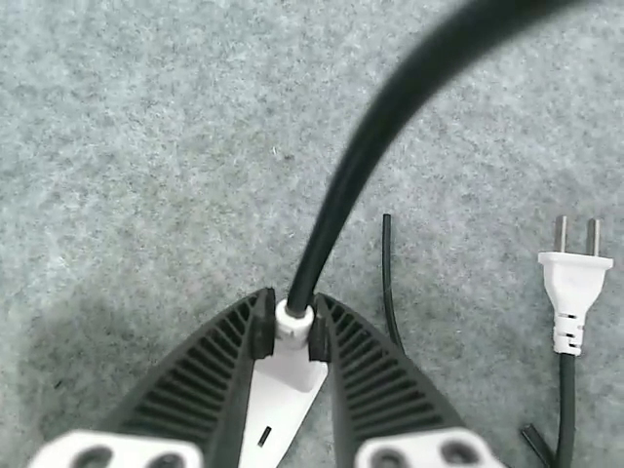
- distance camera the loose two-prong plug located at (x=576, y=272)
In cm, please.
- 16.9 cm
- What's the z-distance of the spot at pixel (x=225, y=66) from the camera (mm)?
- 207 mm
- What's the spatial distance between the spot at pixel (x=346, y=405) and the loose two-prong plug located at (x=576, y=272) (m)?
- 0.123 m
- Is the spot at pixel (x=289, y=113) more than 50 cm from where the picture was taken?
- no
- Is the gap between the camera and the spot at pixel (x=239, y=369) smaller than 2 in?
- no
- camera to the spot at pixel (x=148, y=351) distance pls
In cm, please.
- 17.5 cm
